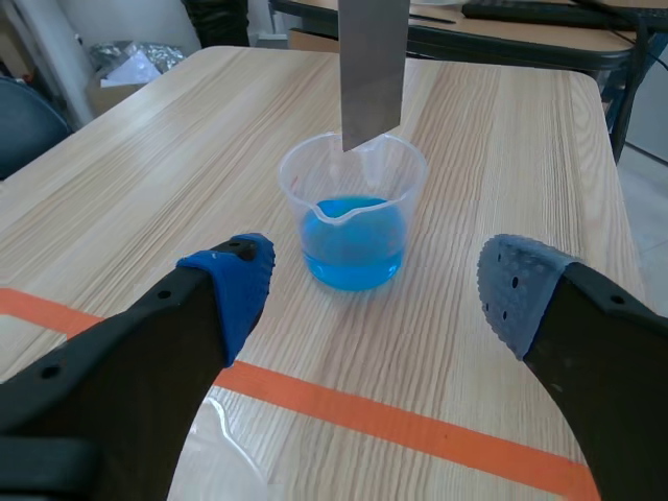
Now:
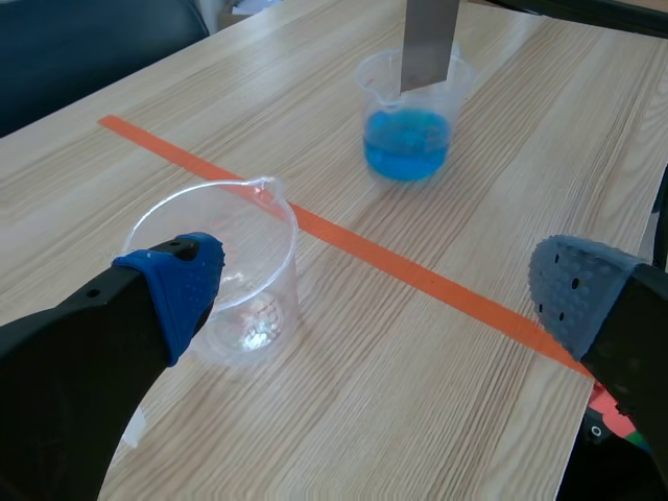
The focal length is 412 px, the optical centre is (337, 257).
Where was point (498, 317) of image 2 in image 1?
[546, 473]
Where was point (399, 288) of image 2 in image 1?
[408, 460]
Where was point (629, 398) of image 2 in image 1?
on the gripper
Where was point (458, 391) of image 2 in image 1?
out of view
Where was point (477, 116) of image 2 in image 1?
hidden
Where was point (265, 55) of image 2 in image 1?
[150, 148]
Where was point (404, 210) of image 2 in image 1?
[376, 332]
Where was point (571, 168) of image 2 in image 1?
[537, 230]
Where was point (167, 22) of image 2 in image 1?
[13, 125]
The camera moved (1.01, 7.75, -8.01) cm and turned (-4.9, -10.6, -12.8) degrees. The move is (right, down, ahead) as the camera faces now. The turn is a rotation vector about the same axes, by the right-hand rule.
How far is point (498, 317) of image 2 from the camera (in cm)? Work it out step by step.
In image 1: (546, 473)
Lens distortion: small
Corrected for the turn = (546, 473) rotated by (4.9, 10.6, 12.8) degrees = (584, 501)
Parallax in y = 501 - 317 = 184 px
Pixels from centre = 501 - 257 = 244 px
Depth = (focal length * move down - pixels from centre * move ahead) / parallax = (412 * 7.75 - 244 * (-8.01)) / 184 = (3193 - (-1954.44)) / 184 = 5147.44 / 184 = 28.0 cm
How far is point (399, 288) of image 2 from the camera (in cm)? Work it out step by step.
In image 1: (408, 460)
Lens distortion: small
Corrected for the turn = (408, 460) rotated by (4.9, 10.6, 12.8) degrees = (441, 444)
Parallax in y = 444 - 288 = 156 px
Pixels from centre = 444 - 257 = 187 px
Depth = (focal length * move down - pixels from centre * move ahead) / parallax = (412 * 7.75 - 187 * (-8.01)) / 156 = (3193 - (-1497.87)) / 156 = 4690.87 / 156 = 30.1 cm
